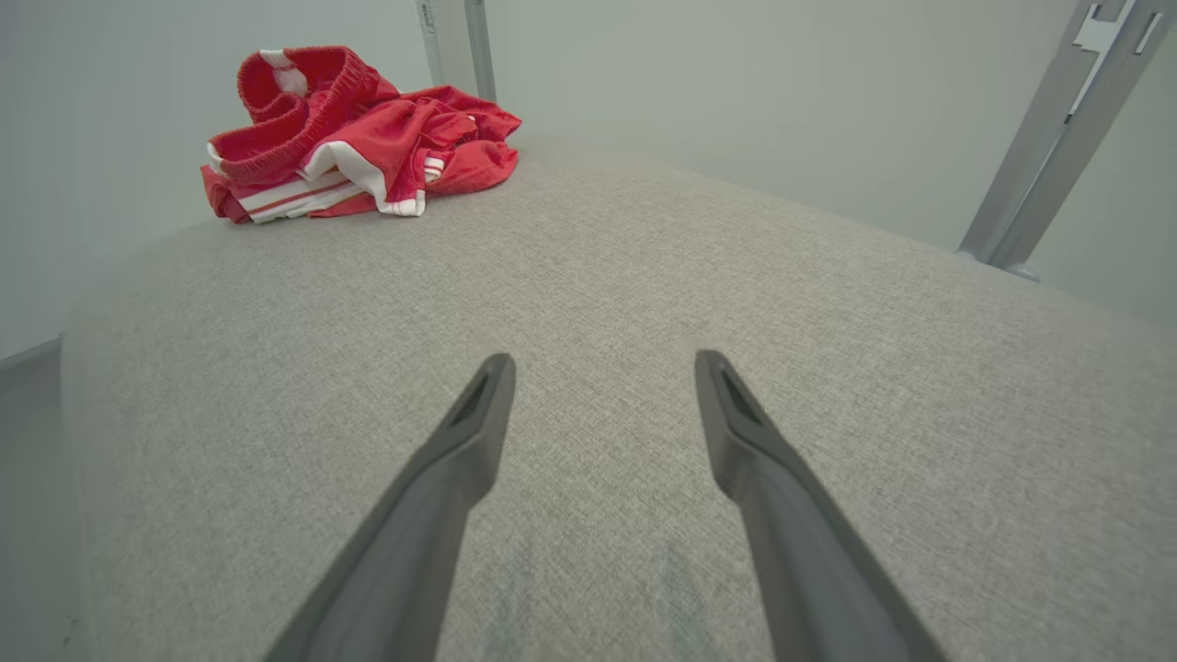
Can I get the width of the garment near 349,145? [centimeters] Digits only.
11.5
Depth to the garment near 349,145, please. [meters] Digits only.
0.309
